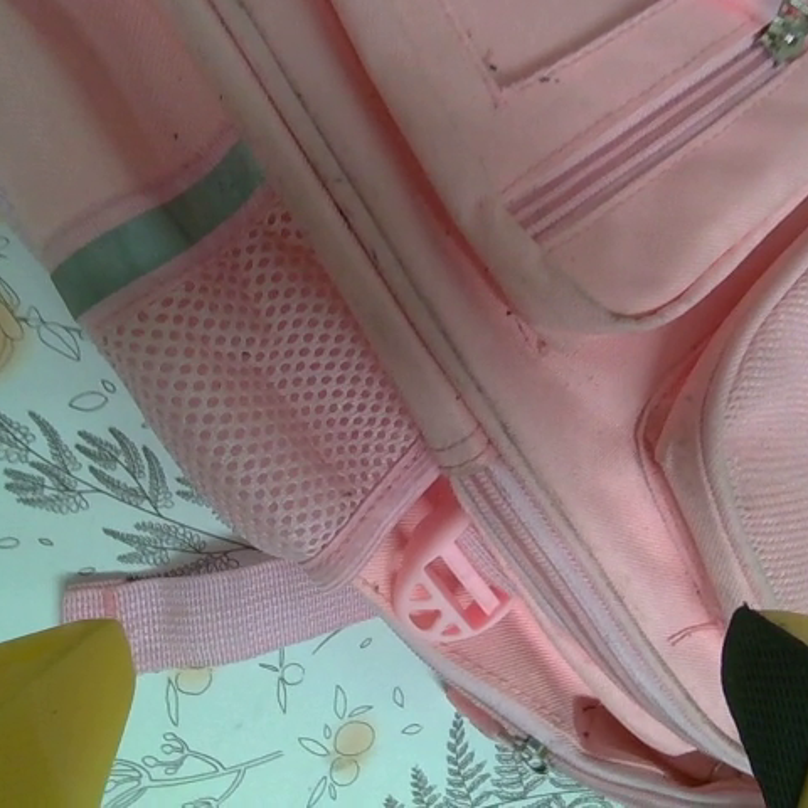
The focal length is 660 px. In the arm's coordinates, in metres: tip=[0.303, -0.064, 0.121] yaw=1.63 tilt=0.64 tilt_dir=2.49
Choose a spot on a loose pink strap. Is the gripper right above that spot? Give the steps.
Loose pink strap: at (194, 610)
Spot straight below the gripper: (324, 571)
Gap right in the picture ≈ -0.021 m
Gap up in the picture ≈ -0.020 m
Picture right, in the arm's axes = (cos(yaw), sin(yaw)) = (cos(1.63), sin(1.63)) = (-0.059, 0.998)
Picture up, in the arm's axes = (-sin(yaw), cos(yaw)) = (-0.998, -0.059)
Move = gap right × picture right + gap up × picture up = -0.021 × (-0.059, 0.998) + (-0.020) × (-0.998, -0.059) = (0.021, -0.020) m
Target = tip + move = (0.303, -0.064) + (0.021, -0.020) = (0.324, -0.084) m
Distance to move = √(0.021² + (-0.020)²) = 0.029 m
Lined up (within 0.02 m)? 0.029 ≥ 0.02, so no
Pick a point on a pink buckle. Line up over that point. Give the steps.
Pink buckle: at (457, 581)
Spot straight below the gripper: (324, 571)
Gap right in the picture ≈ 0.036 m
Gap up in the picture ≈ -0.008 m
Picture right, in the arm's axes = (cos(yaw), sin(yaw)) = (cos(1.63), sin(1.63)) = (-0.059, 0.998)
Picture up, in the arm's axes = (-sin(yaw), cos(yaw)) = (-0.998, -0.059)
Move = gap right × picture right + gap up × picture up = 0.036 × (-0.059, 0.998) + (-0.008) × (-0.998, -0.059) = (0.006, 0.036) m
Target = tip + move = (0.303, -0.064) + (0.006, 0.036) = (0.309, -0.028) m
Distance to move = √(0.006² + 0.036²) = 0.036 m
Lined up already (within 0.02 m)? 0.036 ≥ 0.02, so no
